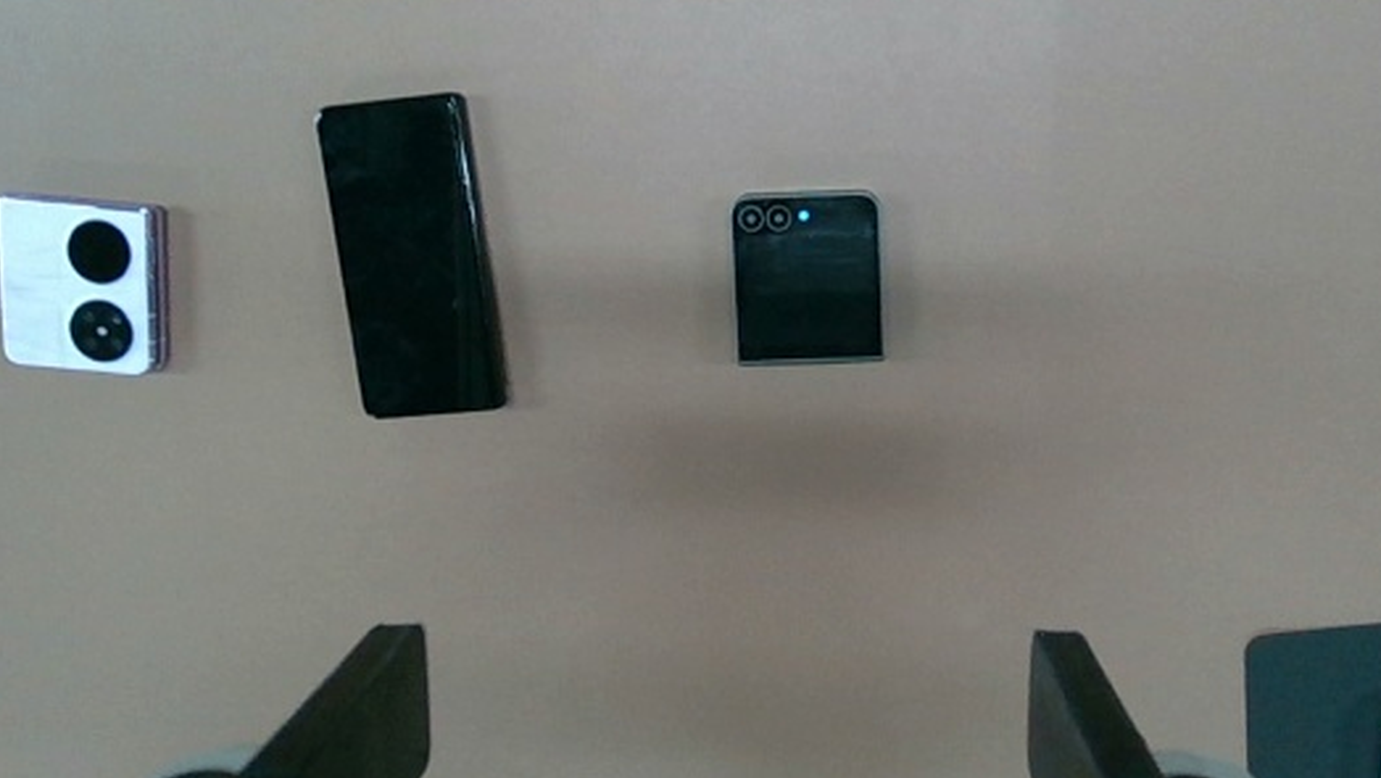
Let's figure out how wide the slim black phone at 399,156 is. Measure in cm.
about 7.5 cm
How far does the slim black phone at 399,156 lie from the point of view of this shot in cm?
about 49.3 cm
